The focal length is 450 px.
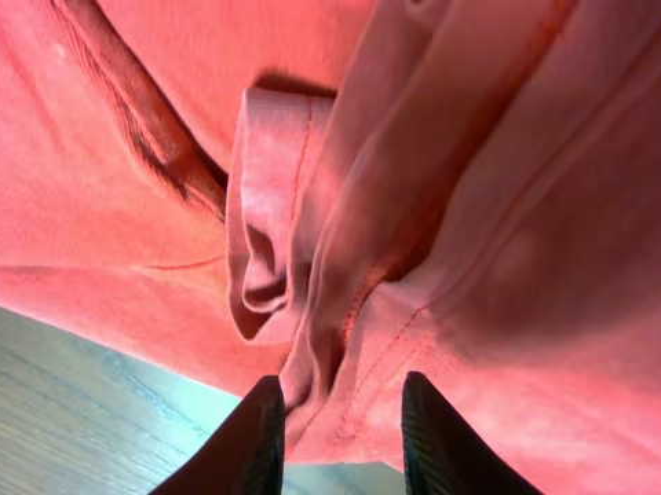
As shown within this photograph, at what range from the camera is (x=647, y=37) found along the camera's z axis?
0.074m

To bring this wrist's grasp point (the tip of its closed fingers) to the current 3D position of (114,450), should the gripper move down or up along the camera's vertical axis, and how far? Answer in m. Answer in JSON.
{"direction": "down", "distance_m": 0.053}

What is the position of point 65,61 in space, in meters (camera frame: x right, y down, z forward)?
(-0.057, -0.040, 0.096)

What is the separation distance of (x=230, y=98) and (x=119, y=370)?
0.124 m

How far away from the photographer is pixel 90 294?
0.472ft

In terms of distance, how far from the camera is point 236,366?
148 millimetres

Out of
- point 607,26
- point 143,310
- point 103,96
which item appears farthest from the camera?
point 143,310

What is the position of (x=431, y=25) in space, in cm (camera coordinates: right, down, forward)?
(1.8, -4.0, 7.9)

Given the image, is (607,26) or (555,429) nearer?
(607,26)

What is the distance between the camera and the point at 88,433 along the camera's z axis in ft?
0.628

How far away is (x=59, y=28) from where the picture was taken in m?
0.093

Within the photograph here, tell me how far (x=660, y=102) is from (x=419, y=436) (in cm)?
7.4

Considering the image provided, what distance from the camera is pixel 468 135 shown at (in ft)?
0.289

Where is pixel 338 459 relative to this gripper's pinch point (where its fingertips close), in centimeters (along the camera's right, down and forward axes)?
(0.1, 3.2, 4.4)

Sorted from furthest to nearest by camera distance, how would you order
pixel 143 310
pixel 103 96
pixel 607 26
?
pixel 143 310 > pixel 103 96 > pixel 607 26

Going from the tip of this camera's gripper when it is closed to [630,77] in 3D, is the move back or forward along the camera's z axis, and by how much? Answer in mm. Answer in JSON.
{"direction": "back", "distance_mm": 17}

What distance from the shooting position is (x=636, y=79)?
0.078 m

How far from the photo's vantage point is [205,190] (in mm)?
109

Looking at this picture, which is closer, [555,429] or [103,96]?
[103,96]

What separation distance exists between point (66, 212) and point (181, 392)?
0.083 m

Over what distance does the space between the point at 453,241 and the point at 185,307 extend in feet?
0.284

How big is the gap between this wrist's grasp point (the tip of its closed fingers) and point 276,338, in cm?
2.9

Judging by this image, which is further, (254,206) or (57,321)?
(57,321)

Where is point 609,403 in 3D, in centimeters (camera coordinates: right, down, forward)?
(7.2, 4.0, 11.3)

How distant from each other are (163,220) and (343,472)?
12.1cm

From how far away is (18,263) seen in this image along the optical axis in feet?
0.444
